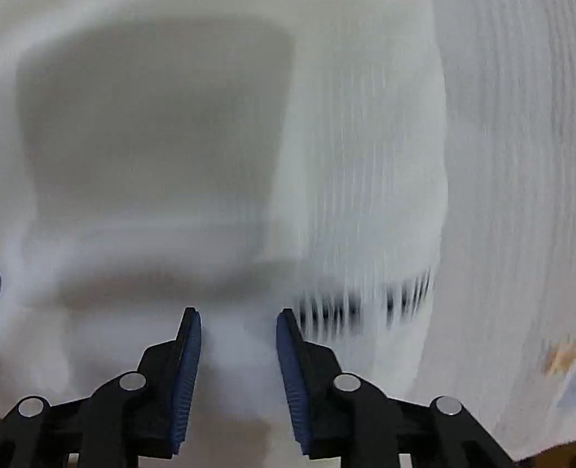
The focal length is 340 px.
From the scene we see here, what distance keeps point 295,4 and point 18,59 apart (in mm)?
141

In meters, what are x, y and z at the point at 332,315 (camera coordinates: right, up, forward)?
(0.018, -0.031, 0.129)

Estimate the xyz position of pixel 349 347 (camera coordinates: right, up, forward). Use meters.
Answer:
(0.026, -0.045, 0.130)

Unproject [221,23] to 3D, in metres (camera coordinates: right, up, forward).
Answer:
(-0.024, 0.085, 0.116)

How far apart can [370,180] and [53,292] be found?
0.148 meters

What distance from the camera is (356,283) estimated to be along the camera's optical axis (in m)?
0.130

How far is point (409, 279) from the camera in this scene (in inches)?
5.21

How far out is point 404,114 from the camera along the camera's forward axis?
0.409 feet

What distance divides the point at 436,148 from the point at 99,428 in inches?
5.86

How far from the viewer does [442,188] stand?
13.4 centimetres

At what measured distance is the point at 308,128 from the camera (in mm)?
124

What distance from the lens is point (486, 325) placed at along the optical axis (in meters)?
0.152

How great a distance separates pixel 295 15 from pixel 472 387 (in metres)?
0.207

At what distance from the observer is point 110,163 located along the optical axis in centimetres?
12.5

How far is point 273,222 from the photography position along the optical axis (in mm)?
126

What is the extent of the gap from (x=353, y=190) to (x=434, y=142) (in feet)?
0.143

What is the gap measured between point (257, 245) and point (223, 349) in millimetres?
43

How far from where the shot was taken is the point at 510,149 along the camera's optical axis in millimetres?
130
